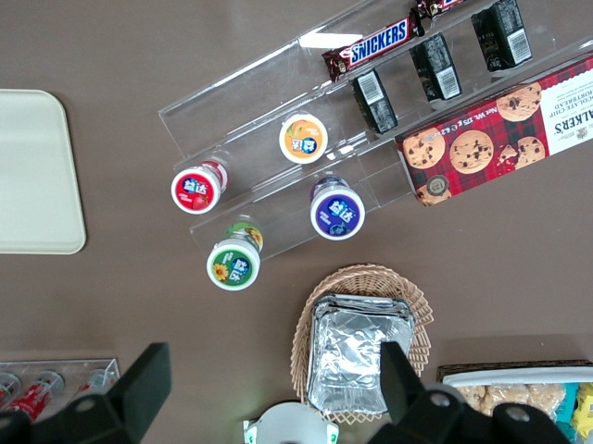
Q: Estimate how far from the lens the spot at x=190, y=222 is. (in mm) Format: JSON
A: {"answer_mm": 594}
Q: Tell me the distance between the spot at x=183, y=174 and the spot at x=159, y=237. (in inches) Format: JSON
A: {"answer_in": 9.2}
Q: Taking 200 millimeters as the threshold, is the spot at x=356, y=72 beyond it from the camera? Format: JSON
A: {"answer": true}
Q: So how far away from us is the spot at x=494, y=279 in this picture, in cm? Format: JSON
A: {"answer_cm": 63.5}
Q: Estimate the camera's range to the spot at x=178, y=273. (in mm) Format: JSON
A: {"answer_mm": 623}
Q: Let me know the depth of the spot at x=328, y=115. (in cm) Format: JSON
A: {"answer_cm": 55.4}
